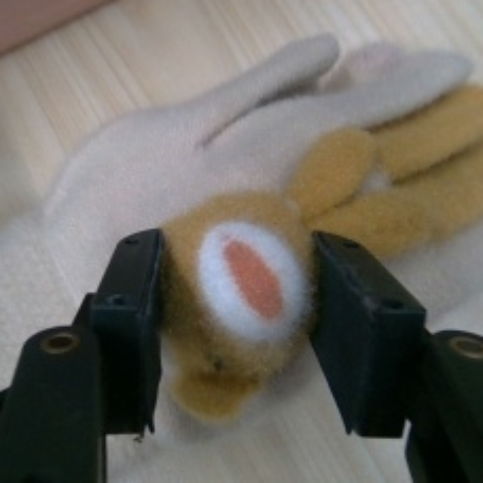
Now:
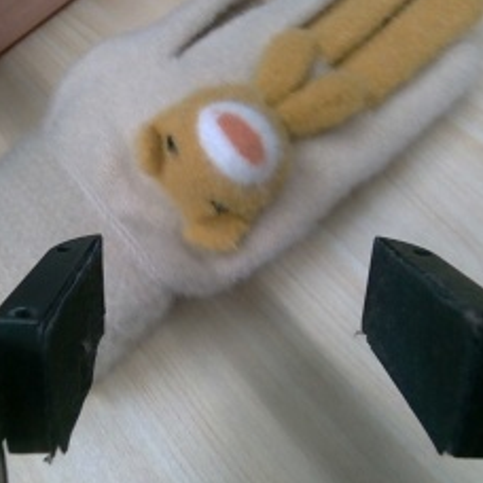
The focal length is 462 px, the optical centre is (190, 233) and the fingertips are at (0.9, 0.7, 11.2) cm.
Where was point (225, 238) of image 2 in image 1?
[220, 407]
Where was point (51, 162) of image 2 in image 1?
[47, 263]
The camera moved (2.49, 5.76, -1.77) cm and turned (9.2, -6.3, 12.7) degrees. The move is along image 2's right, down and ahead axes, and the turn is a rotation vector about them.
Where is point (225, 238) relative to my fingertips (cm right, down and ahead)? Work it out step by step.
Same point in image 1: (220, 407)
Lens distortion: small
Without the rotation = (220, 407) rotated by (-9.2, 6.3, -12.7) degrees = (326, 483)
Shift in y = 483 − 238 = 245 px
Pixels from centre = 483 − 233 = 250 px
Depth = (focal length × move down − pixels from centre × move ahead) / shift = (462 × 5.76 − 250 × (-1.77)) / 245 = (2661.12 − (-442.5)) / 245 = 3103.62 / 245 = 12.7 cm
Right of the camera = (x − centre x) × depth / focal length = (225 − 190) × 12.7 / 462 = 1.0 cm
Down from the camera = (y − centre y) × depth / focal length = (238 − 233) × 12.7 / 462 = 0.1 cm
Offset = (right, down, depth) − fingertips = (1.0, 0.1, 12.7) − (0.9, 0.7, 11.2) = (0.1, -0.6, 1.5) cm
Between the fingers? no
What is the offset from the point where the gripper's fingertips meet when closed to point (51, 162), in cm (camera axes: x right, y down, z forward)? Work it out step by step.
Same point in image 1: (47, 263)
Lens distortion: small
Without the rotation = (47, 263) rotated by (-9.2, 6.3, -12.7) degrees = (116, 362)
Shift in y = 362 − 162 = 200 px
Pixels from centre = 362 − 233 = 129 px
Depth = (focal length × move down − pixels from centre × move ahead) / shift = (462 × 5.76 − 129 × (-1.77)) / 200 = (2661.12 − (-228.33)) / 200 = 2889.45 / 200 = 14.4 cm
Right of the camera = (x − centre x) × depth / focal length = (51 − 190) × 14.4 / 462 = -4.3 cm
Down from the camera = (y − centre y) × depth / focal length = (162 − 233) × 14.4 / 462 = -2.2 cm
Offset = (right, down, depth) − fingertips = (-4.3, -2.2, 14.4) − (0.9, 0.7, 11.2) = (-5.2, -2.9, 3.2) cm
Between the fingers? no
